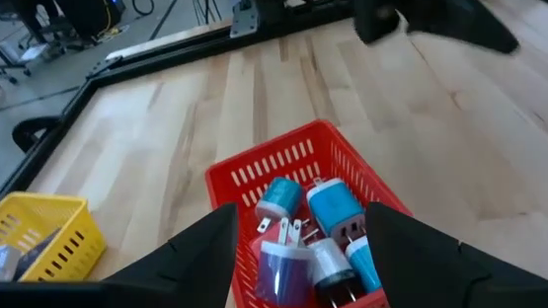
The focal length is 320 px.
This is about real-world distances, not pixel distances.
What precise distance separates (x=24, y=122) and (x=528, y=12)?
0.725 metres

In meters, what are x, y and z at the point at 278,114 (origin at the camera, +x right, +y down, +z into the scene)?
(0.006, -0.049, 0.393)

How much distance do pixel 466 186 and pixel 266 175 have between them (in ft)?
0.535

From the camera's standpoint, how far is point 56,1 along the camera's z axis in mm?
3357

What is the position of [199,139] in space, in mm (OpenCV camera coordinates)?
(-92, -18, 397)

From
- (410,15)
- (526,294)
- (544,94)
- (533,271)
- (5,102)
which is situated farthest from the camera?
(5,102)

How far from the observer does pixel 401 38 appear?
1.455 feet

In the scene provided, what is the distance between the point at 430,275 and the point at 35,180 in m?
0.511

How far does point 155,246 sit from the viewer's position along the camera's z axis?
0.292 metres

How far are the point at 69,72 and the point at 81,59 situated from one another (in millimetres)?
253

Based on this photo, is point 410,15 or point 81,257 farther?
point 81,257

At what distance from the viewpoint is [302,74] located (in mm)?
445

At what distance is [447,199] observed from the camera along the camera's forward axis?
0.247 meters

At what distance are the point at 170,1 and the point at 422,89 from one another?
4.594m

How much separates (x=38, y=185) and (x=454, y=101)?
0.518 meters

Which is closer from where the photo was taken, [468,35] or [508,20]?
[468,35]

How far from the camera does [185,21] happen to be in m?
3.422

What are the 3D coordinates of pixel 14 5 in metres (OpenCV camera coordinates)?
(-2.713, -1.552, 3.338)

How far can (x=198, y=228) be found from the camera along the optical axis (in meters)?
0.082

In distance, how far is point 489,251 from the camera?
21.1cm

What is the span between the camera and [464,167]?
0.265 m

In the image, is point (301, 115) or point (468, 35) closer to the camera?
point (468, 35)

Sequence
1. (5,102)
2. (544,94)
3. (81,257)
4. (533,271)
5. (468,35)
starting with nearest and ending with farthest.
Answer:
(533,271) → (468,35) → (81,257) → (544,94) → (5,102)
